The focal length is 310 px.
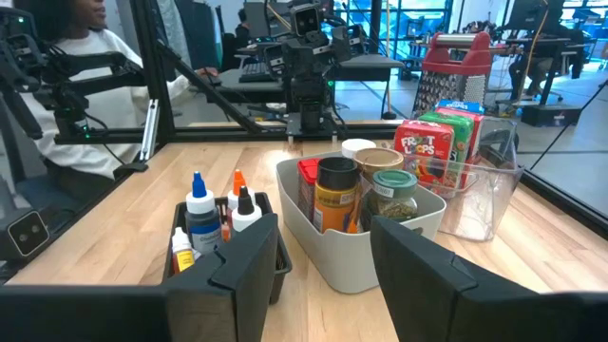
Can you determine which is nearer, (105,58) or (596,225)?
(596,225)

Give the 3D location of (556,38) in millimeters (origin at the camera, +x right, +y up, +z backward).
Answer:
(2993, 1584, -3579)

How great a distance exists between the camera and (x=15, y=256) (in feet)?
1.150

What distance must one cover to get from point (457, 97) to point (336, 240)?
424 mm

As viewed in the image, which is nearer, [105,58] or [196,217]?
[196,217]

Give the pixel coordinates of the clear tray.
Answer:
[484,205]

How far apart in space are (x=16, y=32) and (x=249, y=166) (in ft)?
1.683

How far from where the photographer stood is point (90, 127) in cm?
79.0

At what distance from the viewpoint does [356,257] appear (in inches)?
11.47

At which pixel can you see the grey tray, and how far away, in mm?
[332,256], 307 mm

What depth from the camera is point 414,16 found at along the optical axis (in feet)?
14.902

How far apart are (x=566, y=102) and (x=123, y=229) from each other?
5.137 m

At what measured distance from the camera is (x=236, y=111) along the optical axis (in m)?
0.735

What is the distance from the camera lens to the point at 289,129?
759 mm

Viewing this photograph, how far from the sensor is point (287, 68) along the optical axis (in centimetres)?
55.7

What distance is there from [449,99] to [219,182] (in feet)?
1.477

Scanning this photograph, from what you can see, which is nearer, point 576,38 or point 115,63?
point 115,63

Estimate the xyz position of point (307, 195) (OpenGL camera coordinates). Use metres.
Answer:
(0.007, -0.027, -0.382)

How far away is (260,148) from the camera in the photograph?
0.714m
